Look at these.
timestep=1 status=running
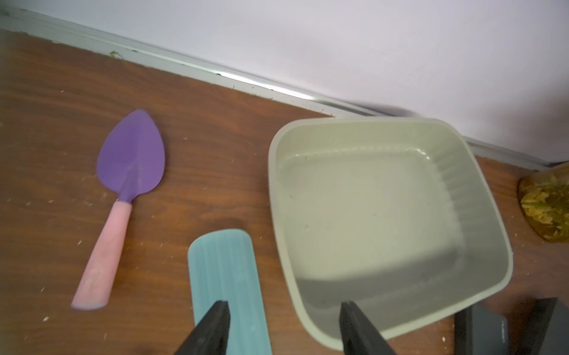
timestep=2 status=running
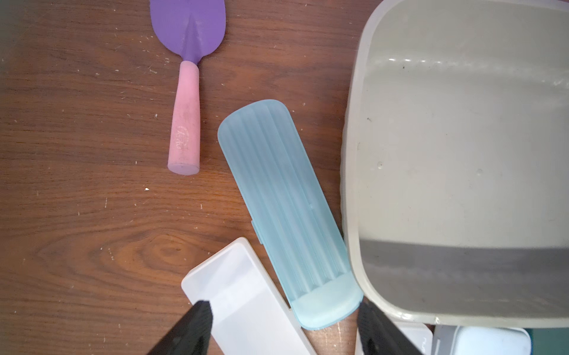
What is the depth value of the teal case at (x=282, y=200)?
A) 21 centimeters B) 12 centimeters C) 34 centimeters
A)
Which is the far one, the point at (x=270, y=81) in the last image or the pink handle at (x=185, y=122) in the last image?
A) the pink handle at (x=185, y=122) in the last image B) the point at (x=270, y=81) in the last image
B)
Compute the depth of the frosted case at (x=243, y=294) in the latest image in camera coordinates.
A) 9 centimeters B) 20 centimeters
B)
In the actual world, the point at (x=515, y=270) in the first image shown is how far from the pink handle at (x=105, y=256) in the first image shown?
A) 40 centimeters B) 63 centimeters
B)
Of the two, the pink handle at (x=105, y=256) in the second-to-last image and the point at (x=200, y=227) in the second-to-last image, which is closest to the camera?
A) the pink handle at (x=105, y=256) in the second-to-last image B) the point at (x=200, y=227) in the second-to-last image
A)
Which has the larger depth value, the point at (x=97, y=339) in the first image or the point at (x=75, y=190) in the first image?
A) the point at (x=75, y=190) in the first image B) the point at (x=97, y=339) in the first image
A)
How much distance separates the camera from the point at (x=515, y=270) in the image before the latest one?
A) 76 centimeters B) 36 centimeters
B)
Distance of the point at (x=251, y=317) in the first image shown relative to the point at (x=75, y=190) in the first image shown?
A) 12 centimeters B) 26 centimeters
B)
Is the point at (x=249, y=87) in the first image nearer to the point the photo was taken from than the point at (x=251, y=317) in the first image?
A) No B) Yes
A)
